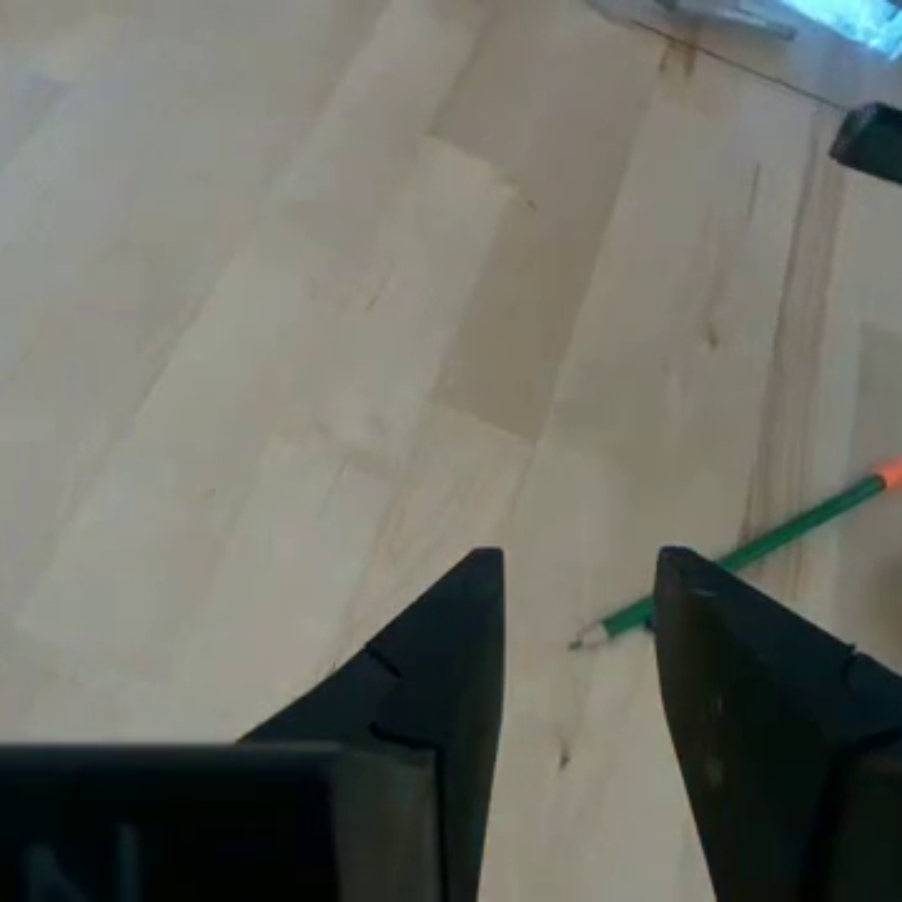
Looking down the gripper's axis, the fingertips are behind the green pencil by 24.7 centimeters.
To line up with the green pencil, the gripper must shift right.
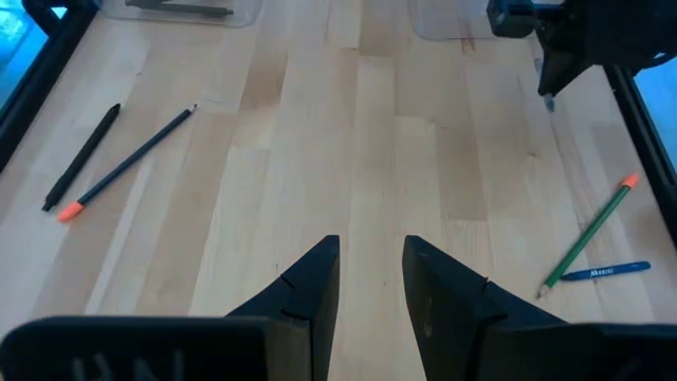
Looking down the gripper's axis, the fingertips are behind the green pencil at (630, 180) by 25.7 centimeters.
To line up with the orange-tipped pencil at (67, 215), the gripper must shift left.
